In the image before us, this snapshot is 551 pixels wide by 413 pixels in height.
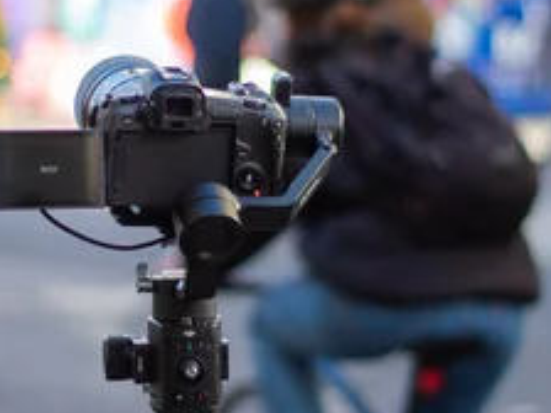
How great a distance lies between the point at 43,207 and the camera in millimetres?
3149

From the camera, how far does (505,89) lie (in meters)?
28.9

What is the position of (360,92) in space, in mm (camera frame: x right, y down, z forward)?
(176, -238, 4903)

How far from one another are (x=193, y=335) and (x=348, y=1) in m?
2.02

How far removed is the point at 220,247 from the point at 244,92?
286 millimetres

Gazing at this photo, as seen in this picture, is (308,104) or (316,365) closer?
(308,104)

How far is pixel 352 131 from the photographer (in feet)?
16.0

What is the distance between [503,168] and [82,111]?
65.3 inches

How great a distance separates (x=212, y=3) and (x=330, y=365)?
3505mm

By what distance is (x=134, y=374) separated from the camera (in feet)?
11.0

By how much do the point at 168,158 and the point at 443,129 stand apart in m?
1.76

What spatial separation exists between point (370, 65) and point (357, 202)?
0.30m

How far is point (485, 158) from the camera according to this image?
15.7 ft

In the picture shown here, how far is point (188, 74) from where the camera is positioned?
3140 millimetres

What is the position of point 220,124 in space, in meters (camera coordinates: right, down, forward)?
(-0.08, -0.11, 3.20)

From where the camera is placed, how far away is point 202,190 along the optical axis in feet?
10.4

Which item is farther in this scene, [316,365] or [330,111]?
[316,365]

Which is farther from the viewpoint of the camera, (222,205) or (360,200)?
(360,200)

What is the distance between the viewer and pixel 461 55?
28826 millimetres

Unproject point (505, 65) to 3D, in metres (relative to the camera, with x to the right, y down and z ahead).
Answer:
(2.81, -1.73, 28.94)

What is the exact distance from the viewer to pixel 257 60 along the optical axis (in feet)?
68.6
